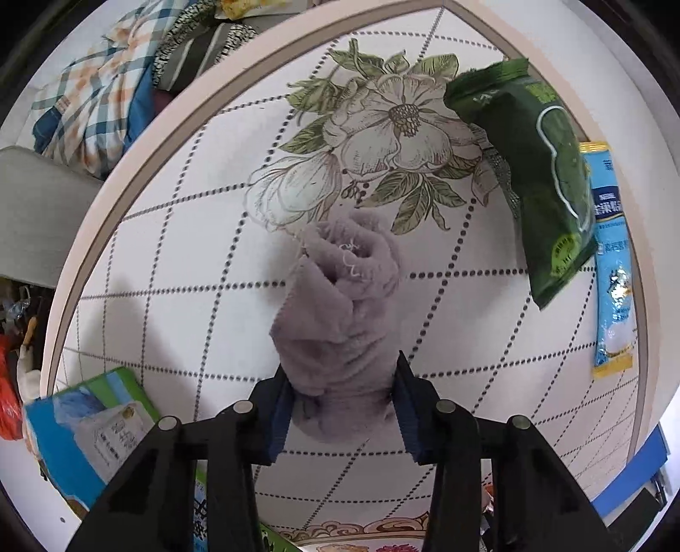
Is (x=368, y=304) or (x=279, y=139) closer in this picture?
(x=368, y=304)

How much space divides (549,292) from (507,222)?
0.140ft

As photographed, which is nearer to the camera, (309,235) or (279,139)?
(309,235)

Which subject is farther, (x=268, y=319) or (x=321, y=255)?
(x=268, y=319)

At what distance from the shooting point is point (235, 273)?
0.126 metres

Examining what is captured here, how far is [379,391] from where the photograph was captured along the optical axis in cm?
9.6

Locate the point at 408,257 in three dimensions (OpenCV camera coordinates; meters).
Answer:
(0.031, -0.015, 0.118)

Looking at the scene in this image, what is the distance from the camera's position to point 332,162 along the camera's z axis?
0.382ft

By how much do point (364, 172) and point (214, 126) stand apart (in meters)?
0.095

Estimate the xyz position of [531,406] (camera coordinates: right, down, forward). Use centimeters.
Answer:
(12.0, 7.5, 12.1)

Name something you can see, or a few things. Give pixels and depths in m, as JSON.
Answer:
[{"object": "purple cloth", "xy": [340, 306], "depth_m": 0.081}]

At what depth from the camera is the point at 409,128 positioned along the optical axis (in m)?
0.111

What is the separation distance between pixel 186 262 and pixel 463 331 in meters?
0.154

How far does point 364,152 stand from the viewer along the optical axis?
0.376 ft

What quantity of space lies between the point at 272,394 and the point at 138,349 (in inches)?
5.27

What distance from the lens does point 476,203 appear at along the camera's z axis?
11.3cm

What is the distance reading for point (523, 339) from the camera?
0.386 feet

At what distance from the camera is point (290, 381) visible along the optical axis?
0.304ft
